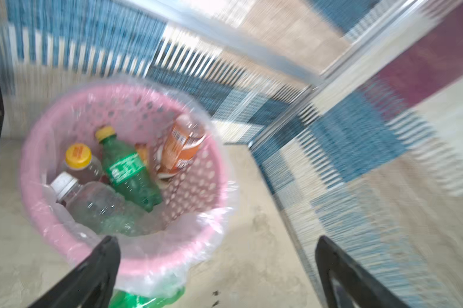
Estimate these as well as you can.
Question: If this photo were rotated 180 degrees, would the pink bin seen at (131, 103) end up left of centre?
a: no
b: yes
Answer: a

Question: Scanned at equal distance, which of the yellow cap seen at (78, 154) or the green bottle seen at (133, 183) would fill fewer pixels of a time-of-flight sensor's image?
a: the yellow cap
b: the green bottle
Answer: a

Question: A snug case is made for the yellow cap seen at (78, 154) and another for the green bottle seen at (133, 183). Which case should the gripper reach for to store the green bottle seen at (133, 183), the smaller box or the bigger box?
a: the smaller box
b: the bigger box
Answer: b

